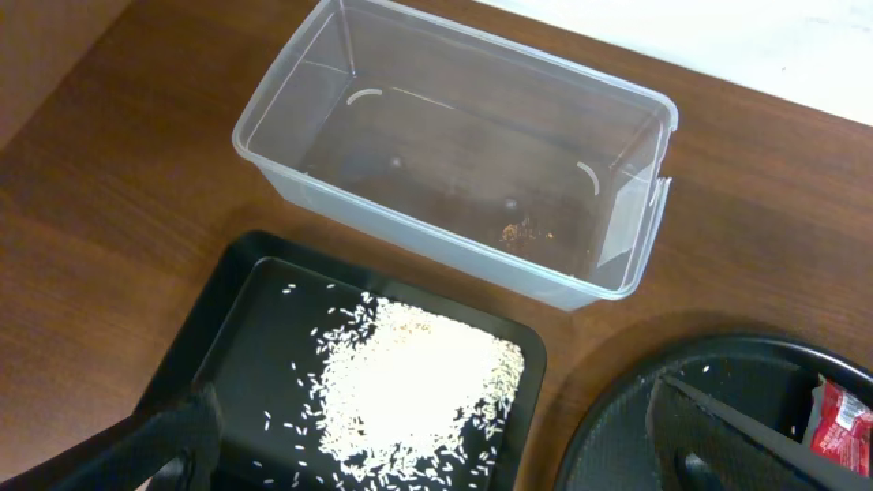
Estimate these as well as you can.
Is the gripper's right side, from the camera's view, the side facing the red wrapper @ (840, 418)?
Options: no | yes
yes
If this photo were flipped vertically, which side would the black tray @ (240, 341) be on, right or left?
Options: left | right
left
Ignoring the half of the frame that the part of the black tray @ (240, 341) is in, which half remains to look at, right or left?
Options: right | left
right
